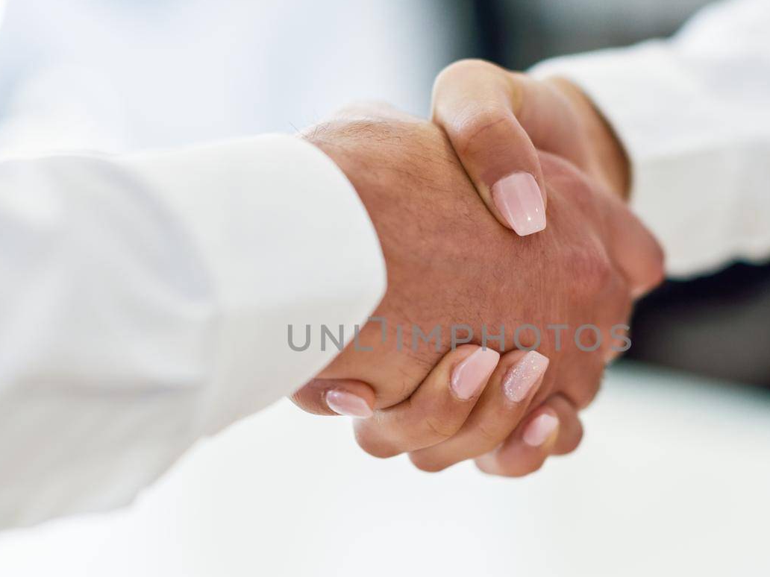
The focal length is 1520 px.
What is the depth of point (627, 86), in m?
0.688
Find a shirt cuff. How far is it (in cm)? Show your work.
Pixel: (269, 259)
Endpoints: (248, 140), (293, 390)
Size in pixels = √((293 − 248)² + (390 − 140)²) = 254 px
Physical size ≈ 8.3 cm
Depth = focal length × physical size / size in pixels = 1520 × 8.3 / 254 = 49.7 cm
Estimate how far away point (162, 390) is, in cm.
47.2
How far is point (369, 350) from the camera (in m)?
0.545
